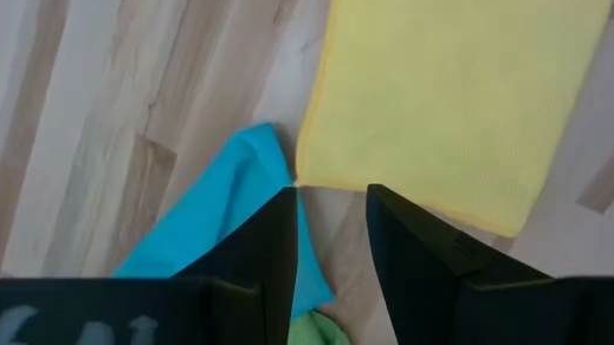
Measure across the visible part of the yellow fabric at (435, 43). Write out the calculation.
True size ≈ 15.0 cm
Opposite edges: (330, 17), (581, 79)
Size in the image = √((581 - 330)² + (79 - 17)²) = 259 px
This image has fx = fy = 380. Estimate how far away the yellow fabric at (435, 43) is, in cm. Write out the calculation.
Depth = focal length × true size / size in the image = 380 × 15.0 / 259 = 22.0 cm
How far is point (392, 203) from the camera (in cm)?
9.1
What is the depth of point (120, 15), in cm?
28.9
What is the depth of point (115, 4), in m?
0.289
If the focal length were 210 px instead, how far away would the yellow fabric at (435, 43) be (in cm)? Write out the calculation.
Depth = focal length × true size / size in the image = 210 × 15.0 / 259 = 12.2 cm
